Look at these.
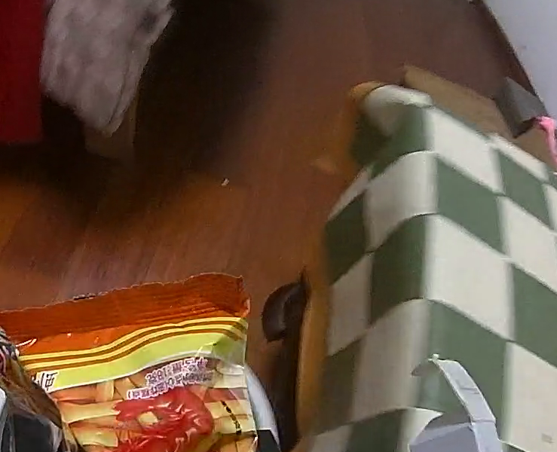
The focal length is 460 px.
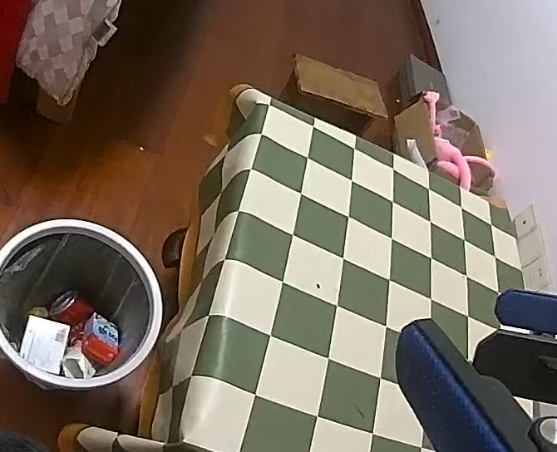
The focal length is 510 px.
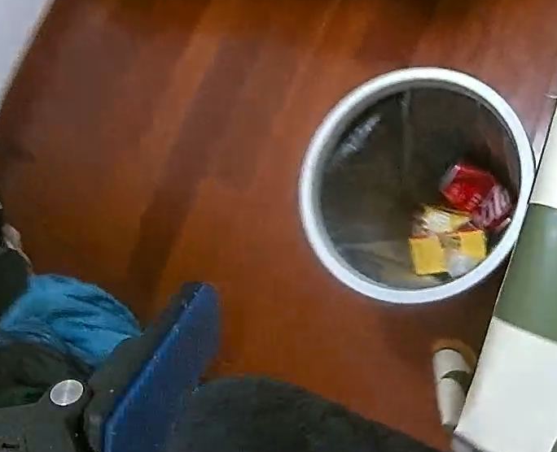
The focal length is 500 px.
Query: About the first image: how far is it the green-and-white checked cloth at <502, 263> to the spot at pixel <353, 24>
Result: ~55.4 inches
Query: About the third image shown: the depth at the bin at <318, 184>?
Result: ~22.3 inches
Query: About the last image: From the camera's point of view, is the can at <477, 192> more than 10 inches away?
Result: yes
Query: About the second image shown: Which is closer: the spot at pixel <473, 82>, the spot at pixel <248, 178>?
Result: the spot at pixel <248, 178>
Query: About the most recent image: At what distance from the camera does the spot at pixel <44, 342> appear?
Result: ~32.0 inches
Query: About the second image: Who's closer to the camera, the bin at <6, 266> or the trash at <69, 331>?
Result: the bin
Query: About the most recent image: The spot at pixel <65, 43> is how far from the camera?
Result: ~62.7 inches
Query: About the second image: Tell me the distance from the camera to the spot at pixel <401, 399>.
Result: ~24.6 inches
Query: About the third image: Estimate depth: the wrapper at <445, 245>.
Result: ~26.2 inches
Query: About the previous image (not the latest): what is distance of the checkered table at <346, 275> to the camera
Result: ~27.2 inches
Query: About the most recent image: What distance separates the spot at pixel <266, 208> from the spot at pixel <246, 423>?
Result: ~23.9 inches
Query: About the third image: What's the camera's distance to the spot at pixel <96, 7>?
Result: ~60.8 inches
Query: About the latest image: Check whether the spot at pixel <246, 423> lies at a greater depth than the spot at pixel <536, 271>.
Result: yes
